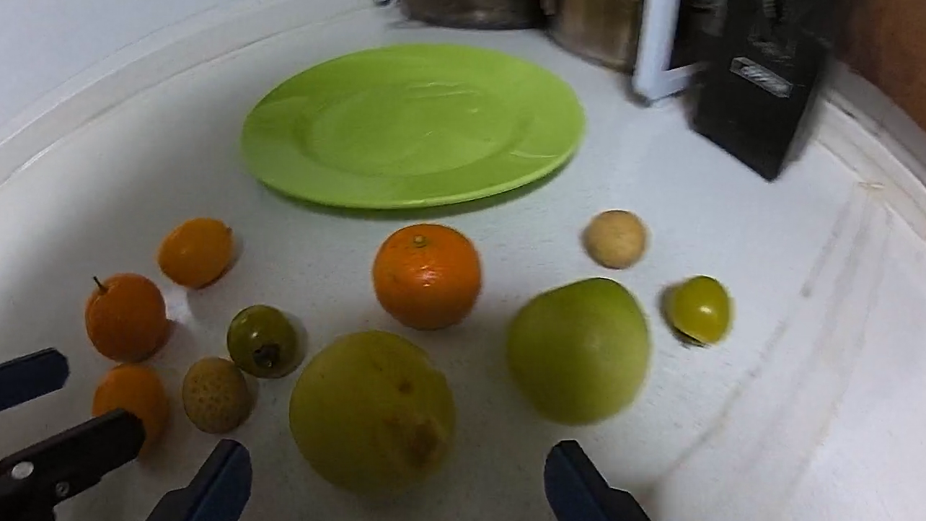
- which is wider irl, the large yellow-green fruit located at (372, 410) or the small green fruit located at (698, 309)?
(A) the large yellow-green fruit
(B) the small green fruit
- (A)
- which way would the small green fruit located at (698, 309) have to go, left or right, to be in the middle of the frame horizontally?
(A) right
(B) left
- (B)
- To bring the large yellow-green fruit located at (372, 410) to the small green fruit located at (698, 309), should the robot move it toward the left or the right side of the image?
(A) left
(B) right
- (B)
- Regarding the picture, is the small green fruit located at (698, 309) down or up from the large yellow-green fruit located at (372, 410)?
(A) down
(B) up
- (B)
